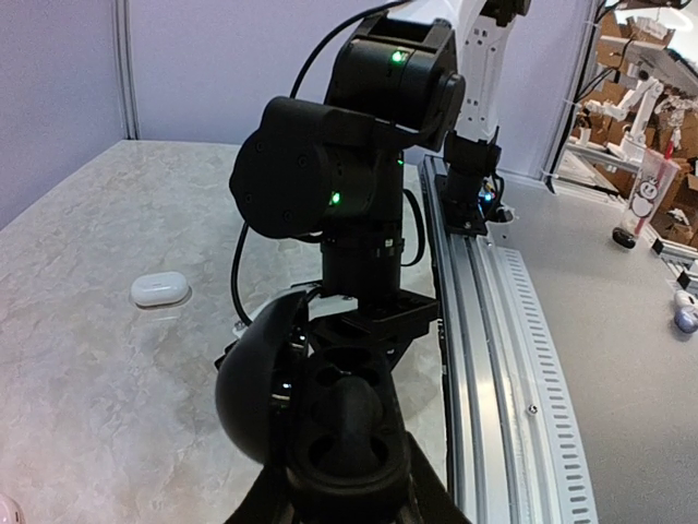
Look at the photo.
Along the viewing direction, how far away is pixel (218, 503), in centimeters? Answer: 22.3
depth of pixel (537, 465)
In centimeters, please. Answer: 26.0
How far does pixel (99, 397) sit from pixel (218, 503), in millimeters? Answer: 150
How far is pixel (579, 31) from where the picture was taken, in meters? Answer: 0.564
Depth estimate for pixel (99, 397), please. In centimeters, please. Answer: 27.2
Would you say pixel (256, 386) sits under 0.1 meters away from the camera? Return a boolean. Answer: true
